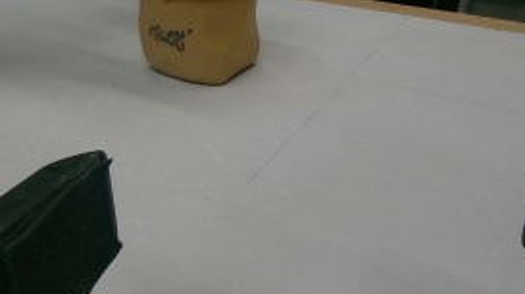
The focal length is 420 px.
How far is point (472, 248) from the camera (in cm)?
17.1
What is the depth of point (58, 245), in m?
0.065
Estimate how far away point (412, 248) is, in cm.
17.2
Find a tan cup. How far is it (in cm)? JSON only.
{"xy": [199, 2], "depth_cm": 25.6}
